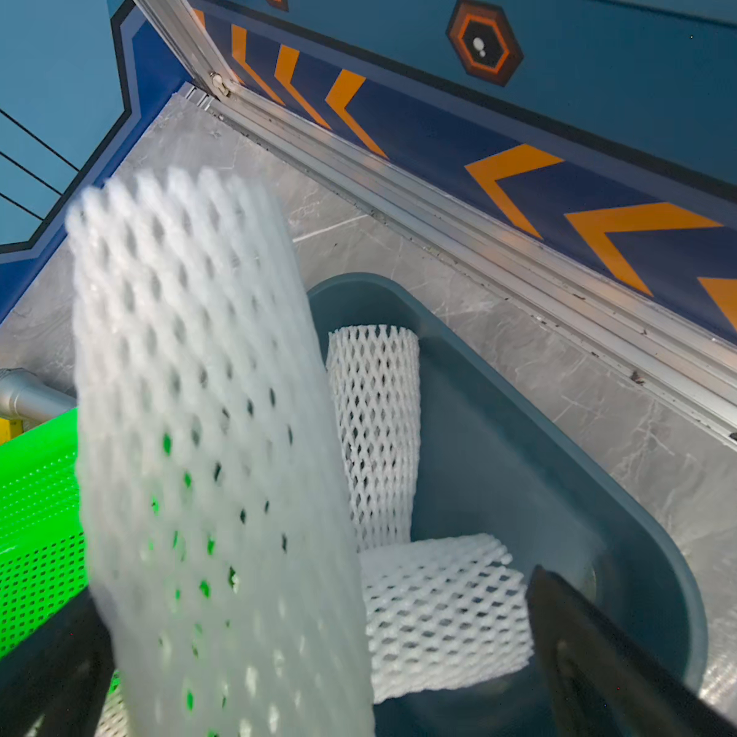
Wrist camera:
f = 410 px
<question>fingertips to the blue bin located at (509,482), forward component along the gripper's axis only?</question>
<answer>About 12.8 centimeters.</answer>
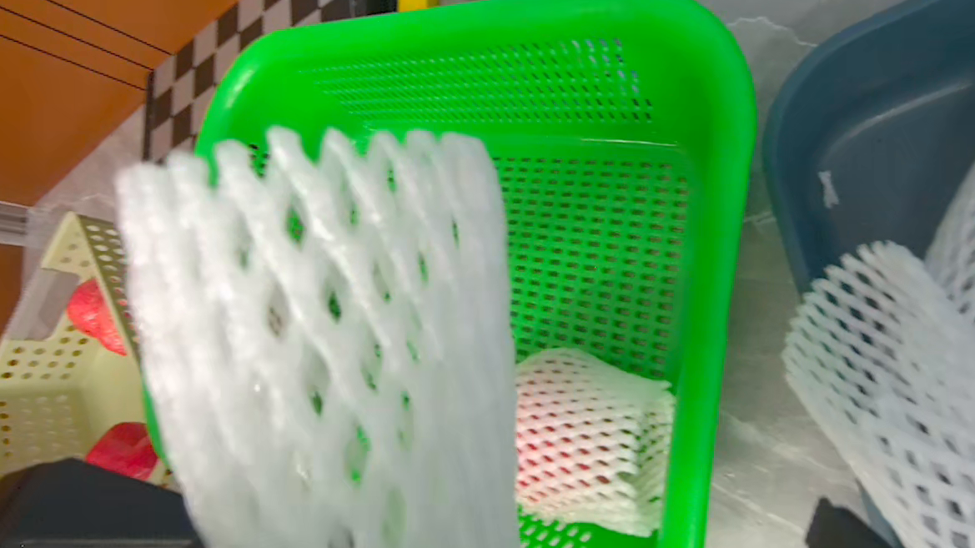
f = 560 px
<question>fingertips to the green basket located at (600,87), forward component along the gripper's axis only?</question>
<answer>About 23.5 centimeters.</answer>
